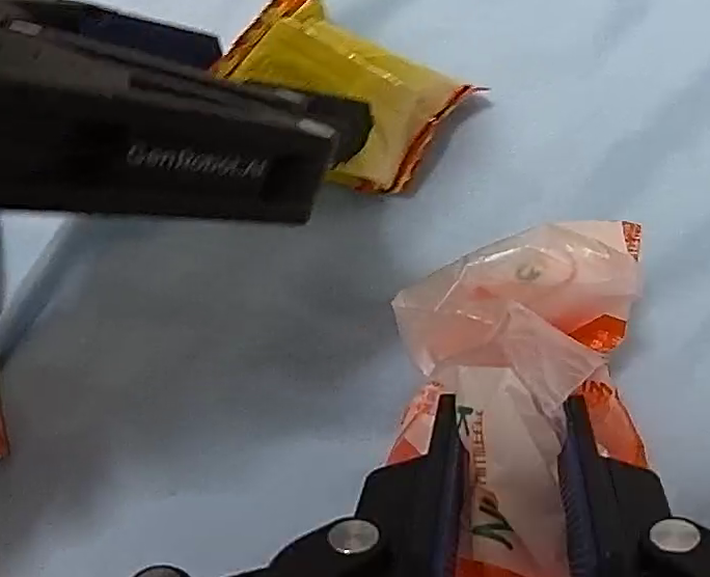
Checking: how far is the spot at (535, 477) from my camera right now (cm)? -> 11.1 cm
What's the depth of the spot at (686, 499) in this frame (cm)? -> 13.7 cm
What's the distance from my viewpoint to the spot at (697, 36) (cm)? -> 19.3 cm
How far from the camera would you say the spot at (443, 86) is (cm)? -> 19.2 cm
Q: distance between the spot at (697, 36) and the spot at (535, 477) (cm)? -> 17.4 cm
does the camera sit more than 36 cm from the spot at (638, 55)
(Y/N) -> N
